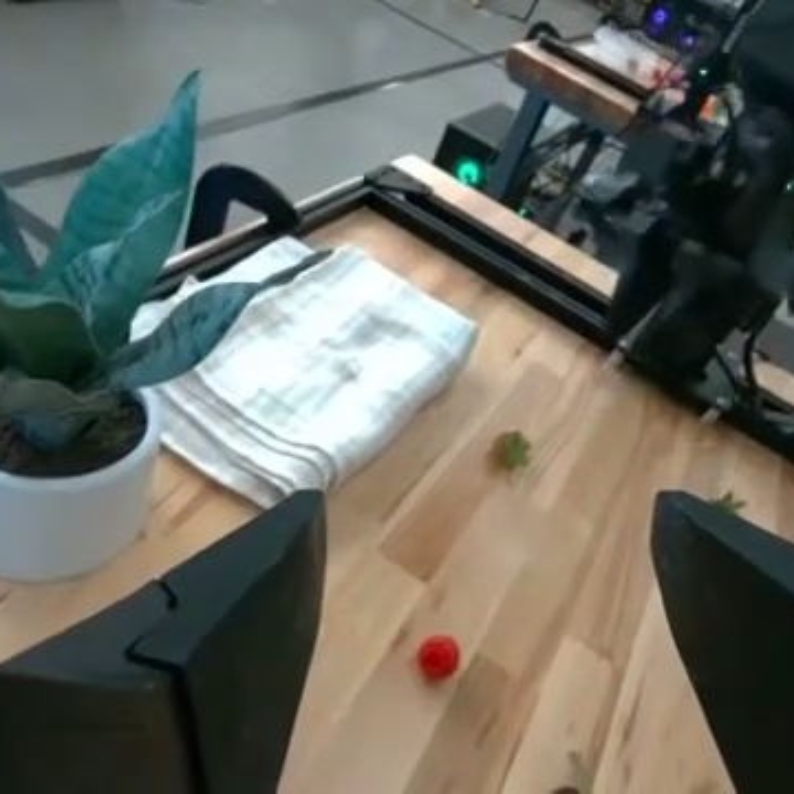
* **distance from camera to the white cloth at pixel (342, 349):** 53.7 centimetres
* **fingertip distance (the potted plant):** 27.7 centimetres
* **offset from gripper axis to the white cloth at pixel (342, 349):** left: 8.4 centimetres, down: 9.0 centimetres
